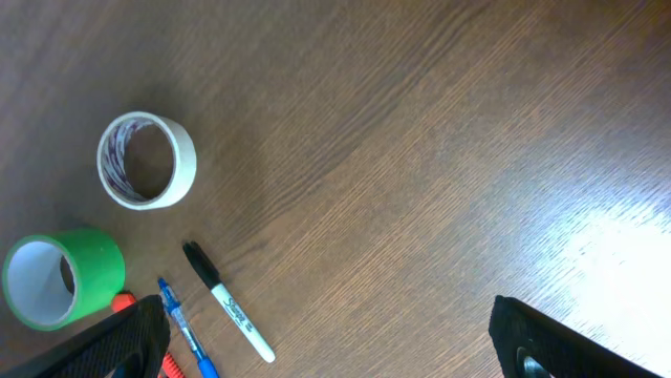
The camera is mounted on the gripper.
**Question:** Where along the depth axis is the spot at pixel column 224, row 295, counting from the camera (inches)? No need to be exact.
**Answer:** 13 inches

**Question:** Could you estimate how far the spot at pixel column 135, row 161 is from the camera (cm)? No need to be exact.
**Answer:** 34 centimetres

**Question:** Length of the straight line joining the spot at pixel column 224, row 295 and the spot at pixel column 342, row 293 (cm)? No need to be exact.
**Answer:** 11 centimetres

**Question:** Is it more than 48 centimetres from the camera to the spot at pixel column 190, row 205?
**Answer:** no

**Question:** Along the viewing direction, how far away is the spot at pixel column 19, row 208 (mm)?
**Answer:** 375 millimetres

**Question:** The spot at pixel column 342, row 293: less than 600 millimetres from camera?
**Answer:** yes

